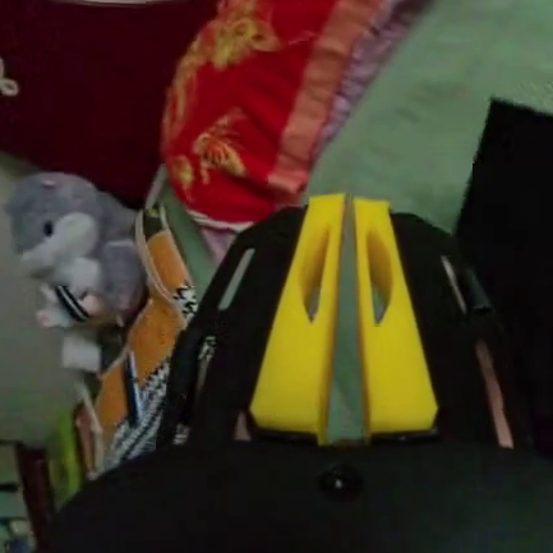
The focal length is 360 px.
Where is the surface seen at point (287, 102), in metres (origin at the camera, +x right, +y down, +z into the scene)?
(0.010, -0.258, 0.498)

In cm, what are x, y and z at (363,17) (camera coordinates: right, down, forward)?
(10.7, -35.7, 40.0)

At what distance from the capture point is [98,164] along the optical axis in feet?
2.683

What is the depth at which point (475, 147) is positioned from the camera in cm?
33.0

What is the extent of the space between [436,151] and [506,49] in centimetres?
15.4

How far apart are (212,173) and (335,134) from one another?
0.219m

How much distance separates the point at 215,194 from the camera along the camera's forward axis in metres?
0.605

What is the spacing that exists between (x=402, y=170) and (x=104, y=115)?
68.9cm

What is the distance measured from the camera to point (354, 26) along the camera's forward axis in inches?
16.17

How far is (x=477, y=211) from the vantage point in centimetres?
32.5

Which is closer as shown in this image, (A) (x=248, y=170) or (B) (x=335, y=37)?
(B) (x=335, y=37)

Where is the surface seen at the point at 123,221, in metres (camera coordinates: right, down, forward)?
(-0.415, -0.133, 0.928)

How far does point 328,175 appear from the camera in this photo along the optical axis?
0.508 meters

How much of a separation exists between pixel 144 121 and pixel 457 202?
2.389 feet

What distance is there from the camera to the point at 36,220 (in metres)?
0.768

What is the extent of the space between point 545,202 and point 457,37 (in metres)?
0.255

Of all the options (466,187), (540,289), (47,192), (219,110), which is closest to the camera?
(540,289)

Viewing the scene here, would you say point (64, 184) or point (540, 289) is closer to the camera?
point (540, 289)

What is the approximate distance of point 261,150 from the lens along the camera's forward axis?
1.777 ft

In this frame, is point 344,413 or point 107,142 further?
point 107,142

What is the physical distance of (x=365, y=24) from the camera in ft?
1.329

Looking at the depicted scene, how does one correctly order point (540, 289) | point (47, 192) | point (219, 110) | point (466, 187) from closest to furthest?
1. point (540, 289)
2. point (466, 187)
3. point (219, 110)
4. point (47, 192)

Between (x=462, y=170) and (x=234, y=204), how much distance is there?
1.233 ft
